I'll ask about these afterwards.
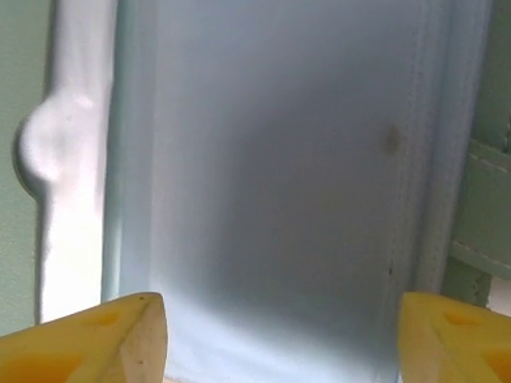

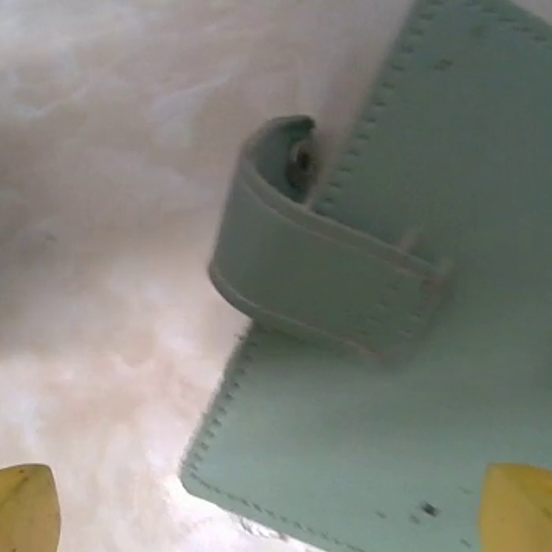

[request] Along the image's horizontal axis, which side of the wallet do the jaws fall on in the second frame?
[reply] Left
